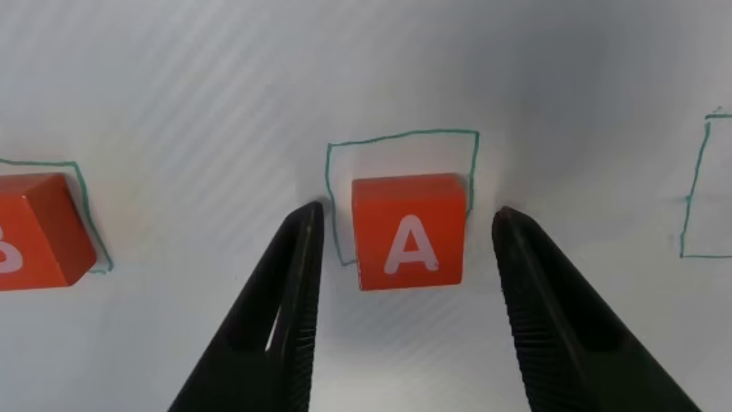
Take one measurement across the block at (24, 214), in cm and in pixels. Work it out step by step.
True span ≈ 3.1 cm
Edge pixels: (22, 174), (28, 287)
Span in pixels = √((28 − 22)² + (287 − 174)²) = 113 px
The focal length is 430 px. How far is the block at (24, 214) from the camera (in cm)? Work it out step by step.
Distance = focal length × true span / span in pixels = 430 × 3.1 / 113 = 11.8 cm
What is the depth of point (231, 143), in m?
0.116
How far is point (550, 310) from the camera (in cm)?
8.3
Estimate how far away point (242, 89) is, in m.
0.110
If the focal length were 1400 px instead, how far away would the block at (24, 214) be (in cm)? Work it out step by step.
Distance = focal length × true span / span in pixels = 1400 × 3.1 / 113 = 38.4 cm
